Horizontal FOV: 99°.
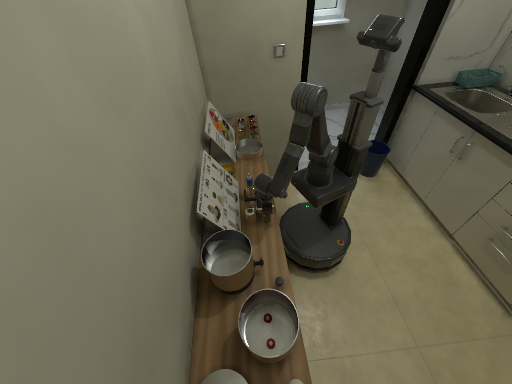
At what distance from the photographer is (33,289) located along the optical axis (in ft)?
0.87

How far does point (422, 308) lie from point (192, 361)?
1.57 meters

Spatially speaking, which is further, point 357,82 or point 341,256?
point 357,82

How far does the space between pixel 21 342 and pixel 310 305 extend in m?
1.60

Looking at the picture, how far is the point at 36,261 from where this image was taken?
0.27m

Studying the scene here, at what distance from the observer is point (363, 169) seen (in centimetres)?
236.8

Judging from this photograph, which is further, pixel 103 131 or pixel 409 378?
pixel 409 378

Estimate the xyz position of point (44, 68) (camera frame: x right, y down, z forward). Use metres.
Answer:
(-0.306, -0.179, 0.316)

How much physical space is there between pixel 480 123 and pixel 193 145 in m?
1.85

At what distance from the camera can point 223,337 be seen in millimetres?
793

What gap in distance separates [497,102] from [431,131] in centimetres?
46.7

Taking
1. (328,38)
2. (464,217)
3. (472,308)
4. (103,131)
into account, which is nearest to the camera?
(103,131)

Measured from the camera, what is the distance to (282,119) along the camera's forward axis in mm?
2015

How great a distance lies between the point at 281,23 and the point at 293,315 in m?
1.75

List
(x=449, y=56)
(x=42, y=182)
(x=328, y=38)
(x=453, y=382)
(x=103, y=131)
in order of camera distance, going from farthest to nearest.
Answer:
(x=328, y=38)
(x=449, y=56)
(x=453, y=382)
(x=103, y=131)
(x=42, y=182)

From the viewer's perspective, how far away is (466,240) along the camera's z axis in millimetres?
1637

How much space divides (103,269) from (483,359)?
80.80 inches

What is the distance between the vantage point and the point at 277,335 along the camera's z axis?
2.569 ft

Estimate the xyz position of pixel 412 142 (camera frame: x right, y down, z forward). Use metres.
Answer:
(1.475, -0.467, 2.057)

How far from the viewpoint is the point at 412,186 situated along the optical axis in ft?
6.96

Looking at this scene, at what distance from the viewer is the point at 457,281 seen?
160.7 cm

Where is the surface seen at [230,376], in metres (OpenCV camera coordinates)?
(-0.082, 0.595, 0.704)

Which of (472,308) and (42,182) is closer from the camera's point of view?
(42,182)
